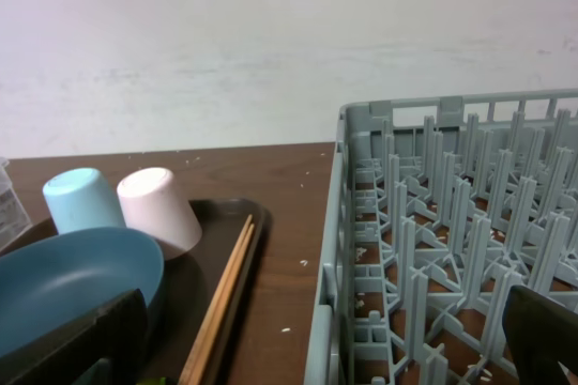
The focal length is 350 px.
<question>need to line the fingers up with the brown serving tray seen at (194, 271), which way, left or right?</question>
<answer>Left.</answer>
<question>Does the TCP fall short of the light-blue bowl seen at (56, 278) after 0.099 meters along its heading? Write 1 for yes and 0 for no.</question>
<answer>1</answer>
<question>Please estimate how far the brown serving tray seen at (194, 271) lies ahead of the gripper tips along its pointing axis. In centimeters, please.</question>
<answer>21.8 centimeters.</answer>
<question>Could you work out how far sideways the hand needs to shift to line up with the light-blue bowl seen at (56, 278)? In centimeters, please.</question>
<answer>Left 27.7 centimeters.</answer>
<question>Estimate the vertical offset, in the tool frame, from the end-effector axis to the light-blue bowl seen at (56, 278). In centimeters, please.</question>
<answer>Down 15.5 centimeters.</answer>
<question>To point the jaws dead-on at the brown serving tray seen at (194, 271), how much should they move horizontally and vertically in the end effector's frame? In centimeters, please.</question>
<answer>Left 13.9 centimeters / down 15.2 centimeters.</answer>
